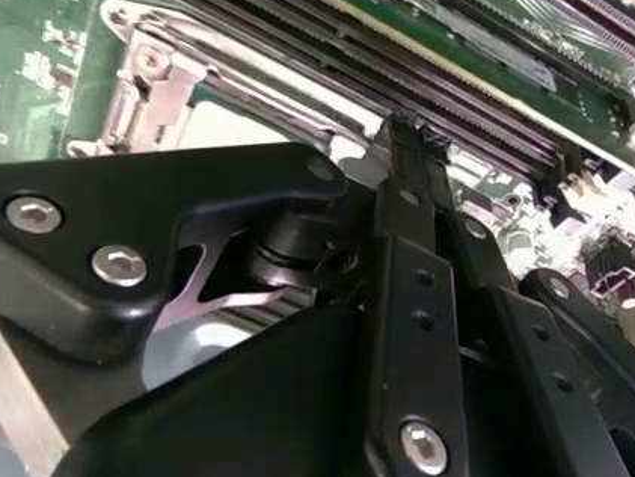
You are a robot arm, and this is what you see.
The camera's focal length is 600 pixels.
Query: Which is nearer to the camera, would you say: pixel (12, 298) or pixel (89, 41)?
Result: Comparing pixel (12, 298) with pixel (89, 41), the nearer to the camera is pixel (12, 298).
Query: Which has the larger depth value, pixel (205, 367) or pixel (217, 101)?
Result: As for pixel (205, 367) and pixel (217, 101), the farther away is pixel (217, 101).
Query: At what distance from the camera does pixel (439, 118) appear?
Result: From where the picture was taken, pixel (439, 118) is about 160 millimeters away.
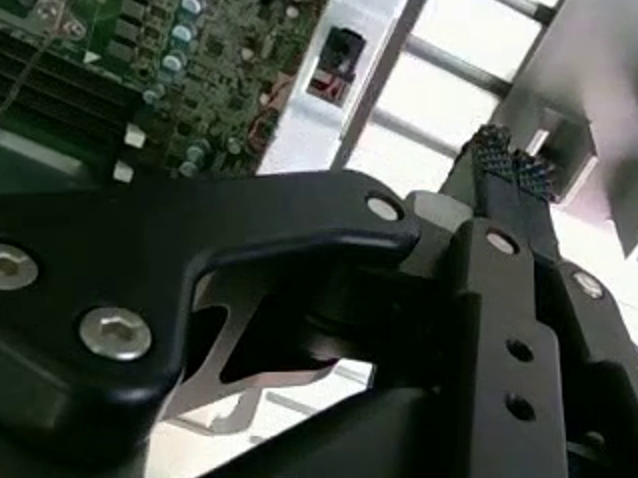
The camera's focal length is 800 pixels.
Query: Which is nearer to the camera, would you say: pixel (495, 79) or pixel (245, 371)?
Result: Comparing pixel (495, 79) with pixel (245, 371), the nearer to the camera is pixel (245, 371).
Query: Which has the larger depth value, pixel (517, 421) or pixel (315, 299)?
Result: As for pixel (517, 421) and pixel (315, 299), the farther away is pixel (315, 299).
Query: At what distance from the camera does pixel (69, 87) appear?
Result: From where the picture was taken, pixel (69, 87) is about 381 millimeters away.
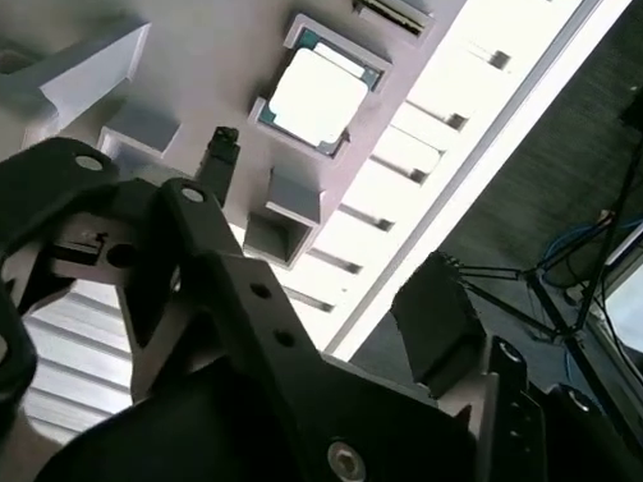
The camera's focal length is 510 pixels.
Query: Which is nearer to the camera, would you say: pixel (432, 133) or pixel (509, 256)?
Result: Comparing pixel (432, 133) with pixel (509, 256), the nearer to the camera is pixel (432, 133).
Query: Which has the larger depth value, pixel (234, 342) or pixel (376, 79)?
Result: As for pixel (234, 342) and pixel (376, 79), the farther away is pixel (376, 79).
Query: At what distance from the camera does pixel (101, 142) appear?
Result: From where the picture was taken, pixel (101, 142) is about 258 millimeters away.
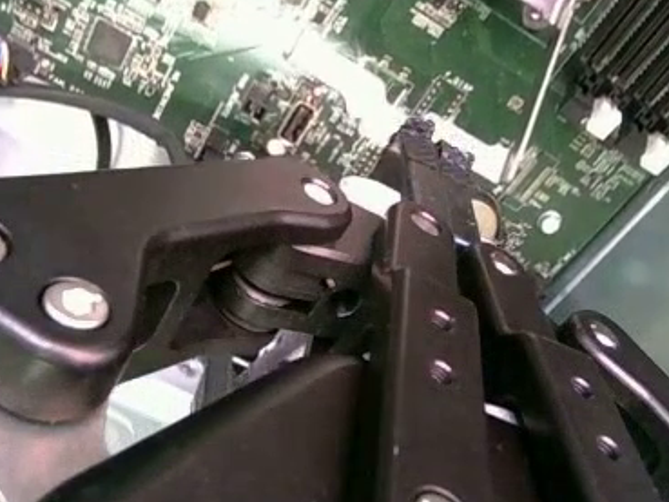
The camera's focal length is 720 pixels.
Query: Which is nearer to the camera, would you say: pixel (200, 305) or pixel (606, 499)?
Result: Comparing pixel (200, 305) with pixel (606, 499), the nearer to the camera is pixel (606, 499).
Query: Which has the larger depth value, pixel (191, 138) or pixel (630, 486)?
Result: As for pixel (191, 138) and pixel (630, 486), the farther away is pixel (191, 138).
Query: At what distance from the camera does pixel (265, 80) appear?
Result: From where the picture was taken, pixel (265, 80) is about 214 millimeters away.
